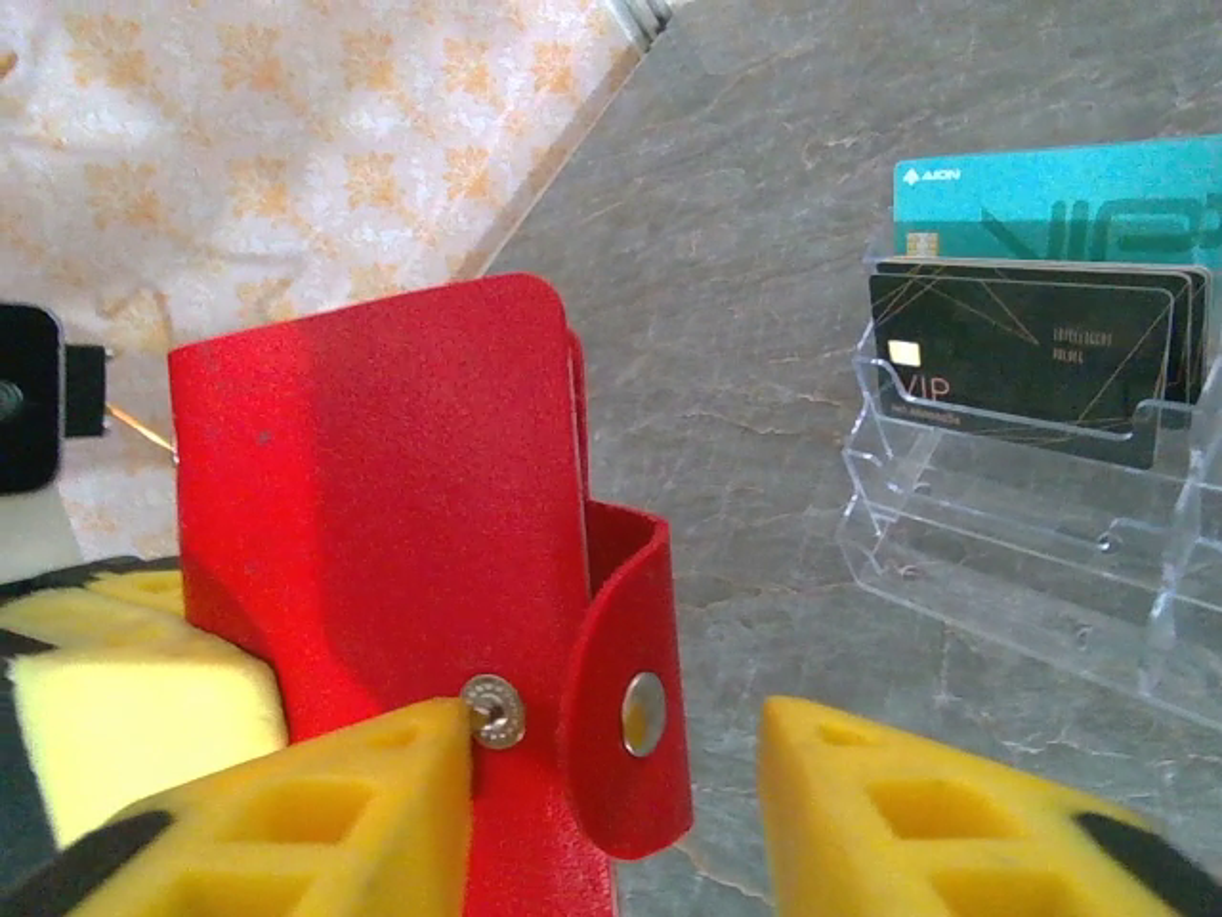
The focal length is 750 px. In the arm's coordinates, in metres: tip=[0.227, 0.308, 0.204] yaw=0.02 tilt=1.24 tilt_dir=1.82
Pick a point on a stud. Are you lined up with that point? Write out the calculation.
Stud: at (493, 711)
Spot straight below the gripper: (621, 733)
Error right in the image ≈ -0.012 m
Error up in the image ≈ 0.001 m
Image right, in the arm's axes = (cos(yaw), sin(yaw)) = (cos(0.02), sin(0.02)) = (1.000, 0.020)
Image up, in the arm's axes = (-sin(yaw), cos(yaw)) = (-0.020, 1.000)
Move = error right × image right + error up × image up = -0.012 × (1.000, 0.020) + 0.001 × (-0.020, 1.000) = (-0.012, 0.001) m
New position = tip + move = (0.227, 0.308) + (-0.012, 0.001) = (0.215, 0.309) m
Length of the move = √((-0.012)² + 0.001²) = 0.012 m
Lined up (within 0.02 m)? 0.012 < 0.02, so yes
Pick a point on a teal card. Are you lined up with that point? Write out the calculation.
Teal card: at (1070, 201)
Spot straight below the gripper: (621, 733)
Error right in the image ≈ 0.094 m
Error up in the image ≈ 0.154 m
Image right, in the arm's axes = (cos(yaw), sin(yaw)) = (cos(0.02), sin(0.02)) = (1.000, 0.020)
Image up, in the arm's axes = (-sin(yaw), cos(yaw)) = (-0.020, 1.000)
Move = error right × image right + error up × image up = 0.094 × (1.000, 0.020) + 0.154 × (-0.020, 1.000) = (0.091, 0.156) m
New position = tip + move = (0.227, 0.308) + (0.091, 0.156) = (0.318, 0.464) m
Length of the move = √(0.091² + 0.156²) = 0.181 m
Lined up (within 0.02 m)? 0.181 ≥ 0.02, so no
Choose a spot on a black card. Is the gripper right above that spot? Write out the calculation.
Black card: at (1022, 363)
Spot straight below the gripper: (621, 733)
Error right in the image ≈ 0.067 m
Error up in the image ≈ 0.130 m
Image right, in the arm's axes = (cos(yaw), sin(yaw)) = (cos(0.02), sin(0.02)) = (1.000, 0.020)
Image up, in the arm's axes = (-sin(yaw), cos(yaw)) = (-0.020, 1.000)
Move = error right × image right + error up × image up = 0.067 × (1.000, 0.020) + 0.130 × (-0.020, 1.000) = (0.064, 0.131) m
New position = tip + move = (0.227, 0.308) + (0.064, 0.131) = (0.291, 0.439) m
Length of the move = √(0.064² + 0.131²) = 0.146 m
Lined up (within 0.02 m)? 0.146 ≥ 0.02, so no
